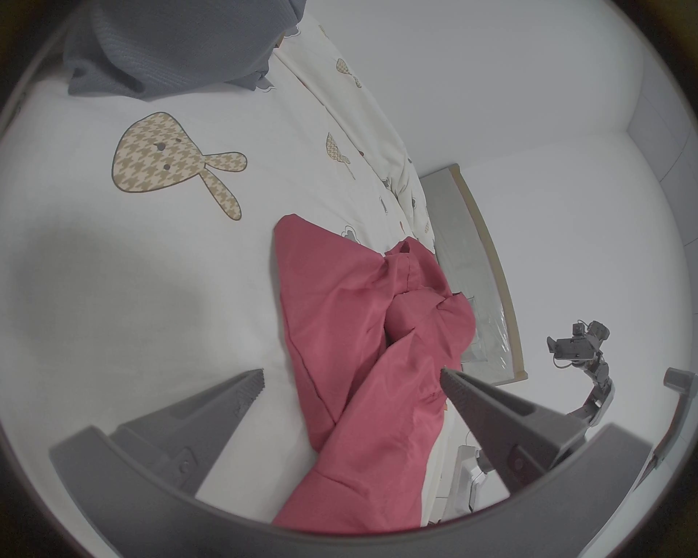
**Question:** Is it the surface at [295, 366] or the surface at [472, 354] that's farther from the camera?
**Answer:** The surface at [472, 354]

**Question:** Find the depth of the surface at [470, 369].
**Answer:** 93.8cm

**Question:** What is the depth value of the surface at [483, 368]?
**Answer:** 89.3cm

**Question:** Report the point-to-point distance between the surface at [410, 182] and the surface at [296, 240].
**Answer:** 56.2cm

**Question:** How far into the scene is the surface at [410, 182], counting from the camera?
**Answer:** 54.5cm

